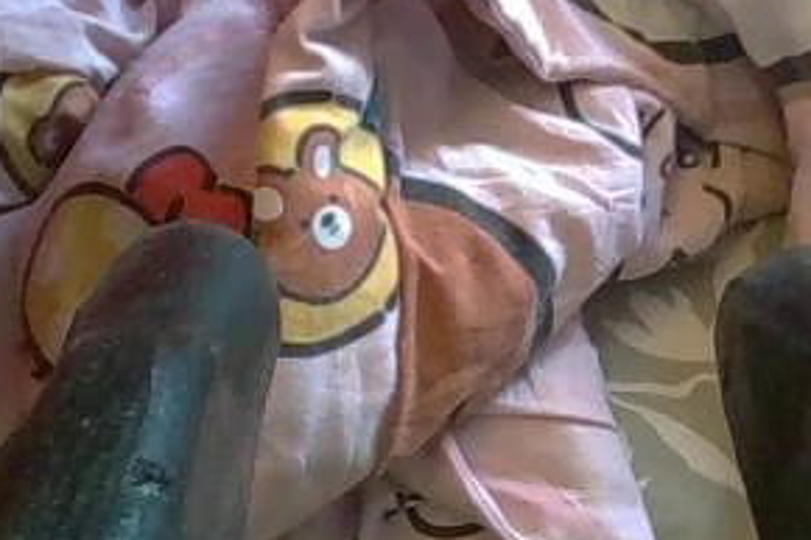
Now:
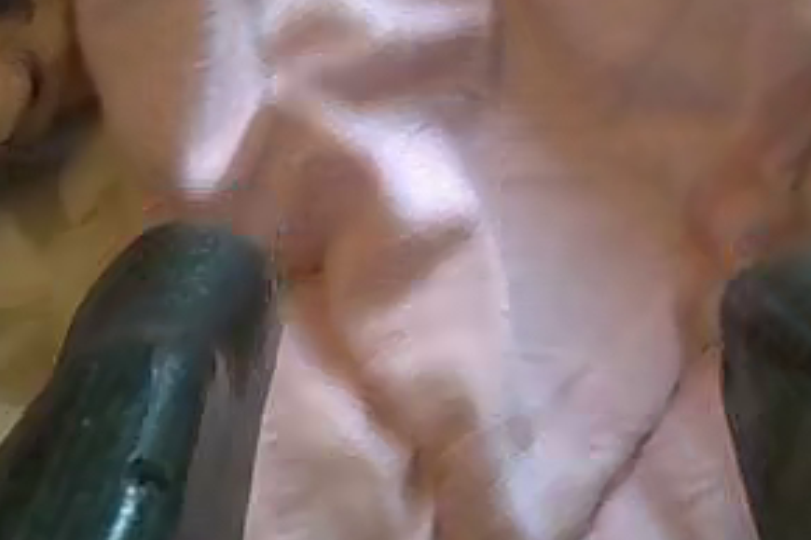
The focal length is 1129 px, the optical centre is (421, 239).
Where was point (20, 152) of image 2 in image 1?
[707, 258]
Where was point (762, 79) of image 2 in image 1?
out of view
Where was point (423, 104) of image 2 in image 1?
out of view
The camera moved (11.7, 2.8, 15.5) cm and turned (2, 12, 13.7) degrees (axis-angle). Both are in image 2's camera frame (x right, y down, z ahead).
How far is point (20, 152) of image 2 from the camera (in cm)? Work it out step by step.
Match in image 1: (707, 258)
Lens distortion: small
Without the rotation = (707, 258) rotated by (-2, -12, -13.7) degrees = (468, 257)
Disparity in x = 468 − 20 = 448 px
Pixels from centre = 468 − 421 = 47 px
Depth = (focal length × move right − pixels from centre × move ahead) / disparity = (1129 × 11.7 − 47 × 15.5) / 448 = (13209.3 − 728.5) / 448 = 12480.8 / 448 = 27.9 cm
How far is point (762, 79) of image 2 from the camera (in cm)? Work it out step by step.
Match in image 1: out of view, so can't triangulate
Estimated depth ≈ 26.2 cm
